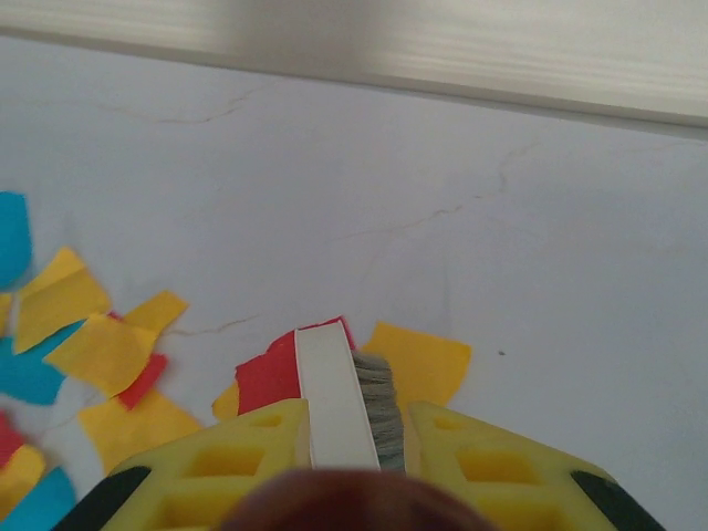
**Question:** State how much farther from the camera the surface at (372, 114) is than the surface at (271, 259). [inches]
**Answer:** about 2.8 inches

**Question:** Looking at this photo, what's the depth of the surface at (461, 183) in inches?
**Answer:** about 13.0 inches

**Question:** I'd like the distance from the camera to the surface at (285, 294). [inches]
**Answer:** about 10.7 inches

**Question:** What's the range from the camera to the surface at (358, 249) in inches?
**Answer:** about 11.5 inches

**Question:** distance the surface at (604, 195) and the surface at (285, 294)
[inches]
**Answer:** about 10.2 inches

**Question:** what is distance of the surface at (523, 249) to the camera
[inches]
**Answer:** about 12.0 inches

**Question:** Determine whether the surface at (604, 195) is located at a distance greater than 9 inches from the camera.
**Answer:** yep

